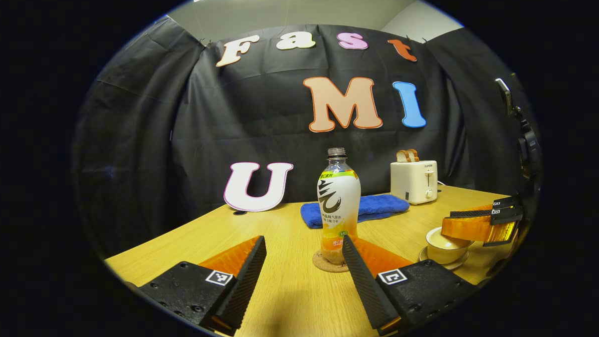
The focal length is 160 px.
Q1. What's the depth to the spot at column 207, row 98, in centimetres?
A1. 70.5 cm

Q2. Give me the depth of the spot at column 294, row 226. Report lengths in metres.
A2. 0.424 m

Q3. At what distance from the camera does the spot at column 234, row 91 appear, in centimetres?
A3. 73.2 cm

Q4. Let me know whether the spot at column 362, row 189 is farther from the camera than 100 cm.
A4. nope

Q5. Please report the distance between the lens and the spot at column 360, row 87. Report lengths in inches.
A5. 27.8 in

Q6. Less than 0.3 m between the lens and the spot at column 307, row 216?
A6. nope

